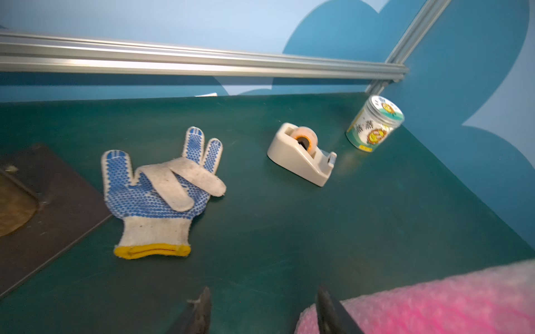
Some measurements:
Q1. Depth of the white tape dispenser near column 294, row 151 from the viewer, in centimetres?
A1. around 30 centimetres

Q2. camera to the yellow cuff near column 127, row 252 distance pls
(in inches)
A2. around 8 inches

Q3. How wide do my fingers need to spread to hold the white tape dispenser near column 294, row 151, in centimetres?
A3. around 7 centimetres

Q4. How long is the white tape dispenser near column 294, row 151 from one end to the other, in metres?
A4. around 0.11 metres

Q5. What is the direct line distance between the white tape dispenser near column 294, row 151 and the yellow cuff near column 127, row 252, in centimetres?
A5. around 24 centimetres

